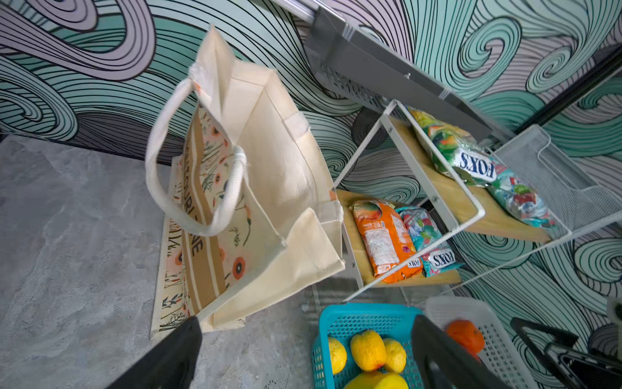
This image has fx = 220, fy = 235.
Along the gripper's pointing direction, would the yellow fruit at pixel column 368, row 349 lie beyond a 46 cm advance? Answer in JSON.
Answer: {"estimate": false}
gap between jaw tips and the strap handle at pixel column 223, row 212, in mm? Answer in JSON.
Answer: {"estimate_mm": 141}
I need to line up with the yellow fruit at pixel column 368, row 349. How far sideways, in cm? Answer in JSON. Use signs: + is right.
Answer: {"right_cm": 11.8}
